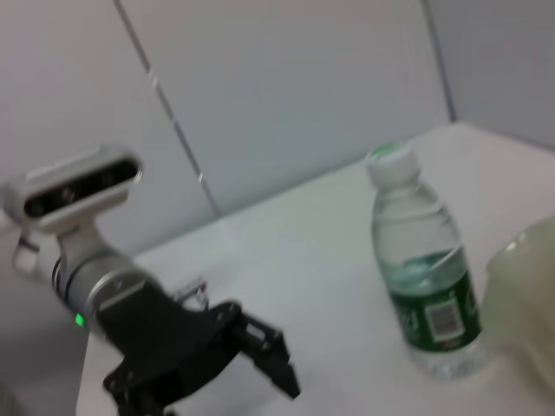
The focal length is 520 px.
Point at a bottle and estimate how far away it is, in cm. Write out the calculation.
Pixel: (425, 269)
Endpoints: (382, 146), (462, 376)
Apparent size = sqrt((462 - 382)^2 + (376 - 146)^2) = 244 px
Physical size ≈ 17.8 cm
Depth = focal length * physical size / apparent size = 520 * 17.8 / 244 = 37.9 cm
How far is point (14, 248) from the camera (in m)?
0.76
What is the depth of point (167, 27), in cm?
70.8
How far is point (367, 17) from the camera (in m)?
0.76
